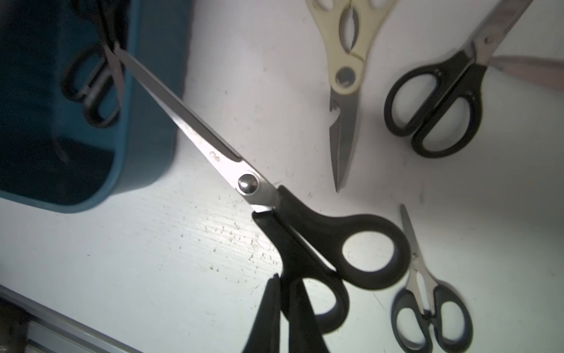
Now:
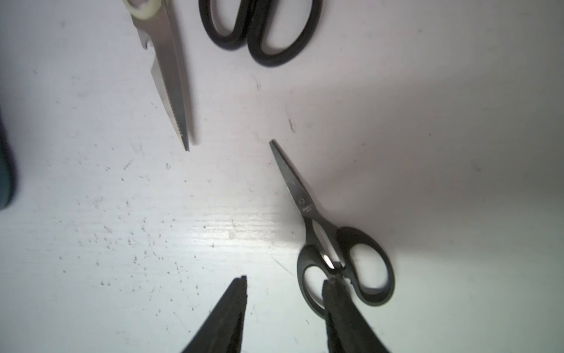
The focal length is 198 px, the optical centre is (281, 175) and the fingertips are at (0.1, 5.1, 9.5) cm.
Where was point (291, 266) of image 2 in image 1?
[386, 302]
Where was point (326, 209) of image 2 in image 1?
[429, 266]
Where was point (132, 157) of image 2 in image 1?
[282, 179]
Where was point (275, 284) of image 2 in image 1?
[367, 313]
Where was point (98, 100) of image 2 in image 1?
[272, 130]
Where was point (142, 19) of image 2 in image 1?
[338, 93]
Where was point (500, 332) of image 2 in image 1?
out of view
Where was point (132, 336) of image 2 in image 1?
[219, 318]
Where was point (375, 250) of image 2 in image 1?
[461, 310]
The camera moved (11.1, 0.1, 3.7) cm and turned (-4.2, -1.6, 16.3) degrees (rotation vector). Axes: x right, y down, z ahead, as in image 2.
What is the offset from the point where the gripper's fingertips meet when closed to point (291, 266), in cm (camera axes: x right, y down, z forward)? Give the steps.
Match in image 1: (386, 302)
Lens distortion: small
Corrected for the turn = (386, 302) rotated by (4.2, 1.6, -16.3) degrees = (418, 251)
Disparity in x = 418 - 291 = 127 px
Pixels from centre = 418 - 281 = 137 px
Depth = (focal length × move right - pixels from centre × move ahead) / disparity = (198 × 11.1 - 137 × 3.7) / 127 = (2197.8 - 506.9) / 127 = 1690.9 / 127 = 13.3 cm
Right of the camera ≈ 0.7 cm
Down from the camera ≈ 5.7 cm
Offset = (right, down, depth) - fingertips = (0.7, 5.7, 13.3) - (0.1, 5.1, 9.5) = (0.6, 0.6, 3.8) cm
Would closing now pinch that exact spot? no
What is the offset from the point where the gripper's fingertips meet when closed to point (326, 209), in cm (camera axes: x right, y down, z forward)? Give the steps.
Match in image 1: (429, 266)
Lens distortion: small
Corrected for the turn = (429, 266) rotated by (4.2, 1.6, -16.3) degrees = (452, 206)
Disparity in x = 452 - 326 = 126 px
Pixels from centre = 452 - 281 = 171 px
Depth = (focal length × move right - pixels from centre × move ahead) / disparity = (198 × 11.1 - 171 × 3.7) / 126 = (2197.8 - 632.7) / 126 = 1565.1 / 126 = 12.4 cm
Right of the camera ≈ 2.9 cm
Down from the camera ≈ 2.0 cm
Offset = (right, down, depth) - fingertips = (2.9, 2.0, 12.4) - (0.1, 5.1, 9.5) = (2.8, -3.1, 2.9) cm
Would closing now pinch that exact spot? no
